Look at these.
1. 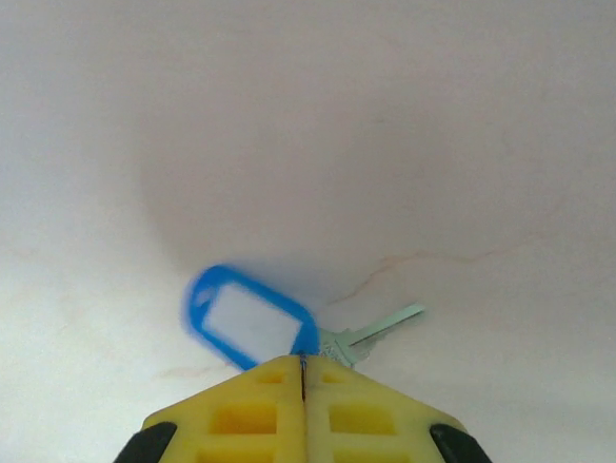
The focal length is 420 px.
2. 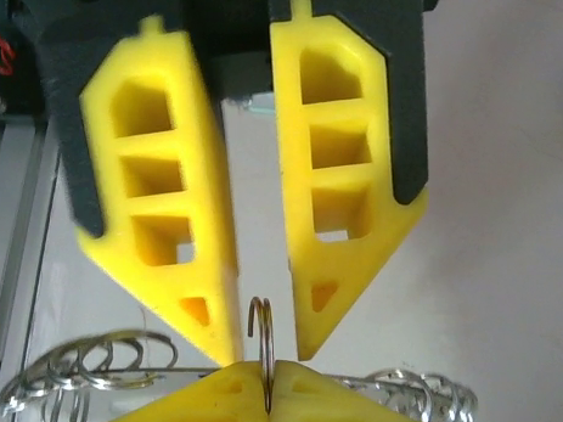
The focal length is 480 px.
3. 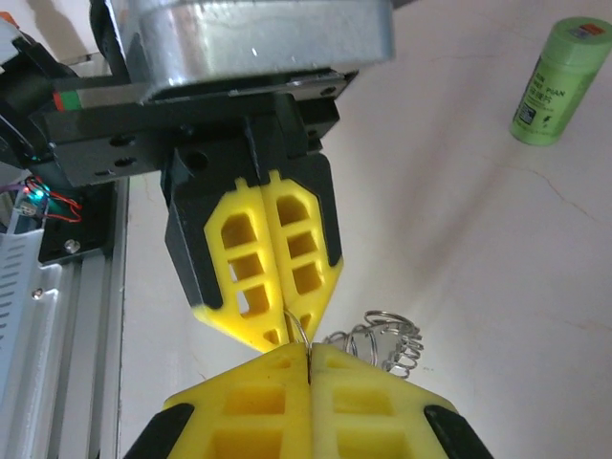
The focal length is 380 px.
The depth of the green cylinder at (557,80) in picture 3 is 13.0 inches.
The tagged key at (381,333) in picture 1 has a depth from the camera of 4.8 inches.
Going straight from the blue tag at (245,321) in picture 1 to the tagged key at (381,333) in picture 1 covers 1.6 inches.
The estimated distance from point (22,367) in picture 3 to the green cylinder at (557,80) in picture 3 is 20.4 inches.
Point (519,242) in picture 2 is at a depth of 13.9 inches.
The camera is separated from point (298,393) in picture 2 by 3.1 inches.
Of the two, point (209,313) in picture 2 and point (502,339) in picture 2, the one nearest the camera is point (209,313) in picture 2.
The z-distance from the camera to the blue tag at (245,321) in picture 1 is 5.1 inches.
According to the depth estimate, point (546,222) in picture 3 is 13.1 inches from the camera.
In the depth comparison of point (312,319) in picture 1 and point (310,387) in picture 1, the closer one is point (310,387) in picture 1.
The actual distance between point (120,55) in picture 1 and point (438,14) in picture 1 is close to 3.5 inches.
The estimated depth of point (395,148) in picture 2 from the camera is 3.4 inches.
